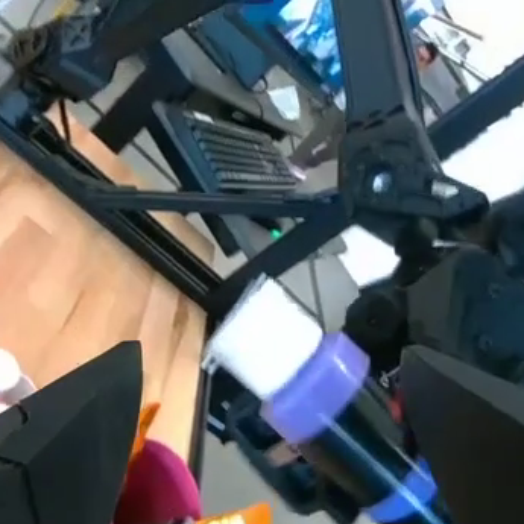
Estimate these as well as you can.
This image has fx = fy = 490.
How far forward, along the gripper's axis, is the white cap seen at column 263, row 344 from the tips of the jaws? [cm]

approx. 2.8 centimetres

